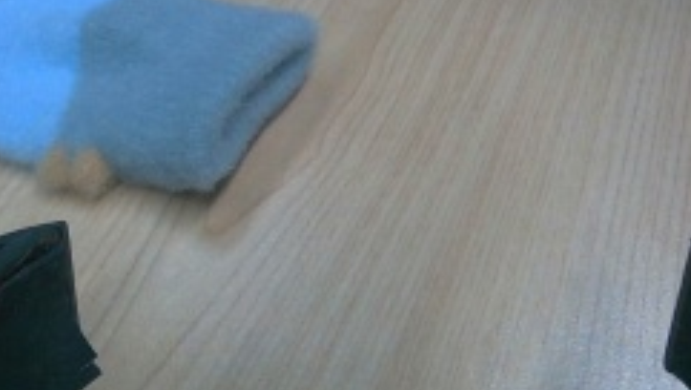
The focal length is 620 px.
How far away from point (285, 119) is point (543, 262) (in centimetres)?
7.2

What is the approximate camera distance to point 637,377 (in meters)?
0.116

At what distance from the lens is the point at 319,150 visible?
154 millimetres

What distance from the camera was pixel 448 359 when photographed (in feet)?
0.390

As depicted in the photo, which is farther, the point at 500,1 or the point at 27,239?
the point at 500,1

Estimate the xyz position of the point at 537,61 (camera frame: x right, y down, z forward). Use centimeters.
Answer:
(5.2, -3.6, 17.3)

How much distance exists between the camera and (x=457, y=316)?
12.5 centimetres

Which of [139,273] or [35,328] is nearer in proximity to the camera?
[35,328]

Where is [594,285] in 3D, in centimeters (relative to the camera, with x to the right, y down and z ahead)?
(5.1, 1.9, 12.9)

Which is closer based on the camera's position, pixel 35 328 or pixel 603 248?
pixel 35 328

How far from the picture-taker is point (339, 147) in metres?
0.154

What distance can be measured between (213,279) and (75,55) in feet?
0.241

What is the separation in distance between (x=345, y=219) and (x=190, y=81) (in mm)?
48

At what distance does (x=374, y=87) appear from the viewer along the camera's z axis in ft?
0.550

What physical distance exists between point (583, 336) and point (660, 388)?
0.052 ft

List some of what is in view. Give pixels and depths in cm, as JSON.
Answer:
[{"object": "grey-cuffed glove", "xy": [96, 101], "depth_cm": 14.8}]

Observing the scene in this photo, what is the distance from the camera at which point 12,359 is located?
72 millimetres

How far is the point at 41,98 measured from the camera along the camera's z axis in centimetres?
15.3
